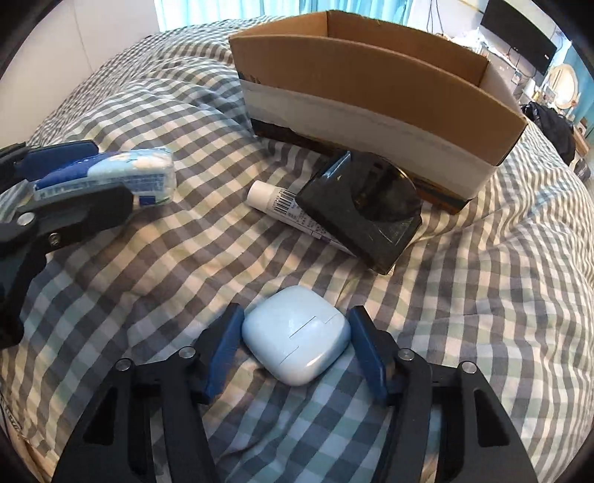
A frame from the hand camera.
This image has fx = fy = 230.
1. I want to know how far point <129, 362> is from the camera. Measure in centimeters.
6 cm, roughly.
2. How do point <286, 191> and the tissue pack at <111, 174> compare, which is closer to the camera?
The tissue pack at <111, 174> is closest.
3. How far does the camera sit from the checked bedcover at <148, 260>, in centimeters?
It's about 10 cm away.
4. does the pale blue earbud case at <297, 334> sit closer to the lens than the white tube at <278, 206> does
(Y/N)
Y.
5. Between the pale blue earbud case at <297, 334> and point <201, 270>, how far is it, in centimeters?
Around 7 cm.
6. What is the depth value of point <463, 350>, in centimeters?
Maybe 8 cm.
